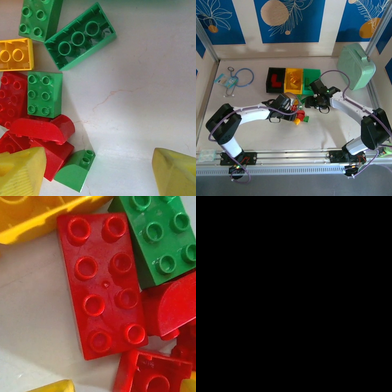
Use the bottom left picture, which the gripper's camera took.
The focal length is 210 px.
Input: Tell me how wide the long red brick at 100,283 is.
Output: ~0.031 m
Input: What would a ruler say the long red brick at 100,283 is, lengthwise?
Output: ~0.062 m
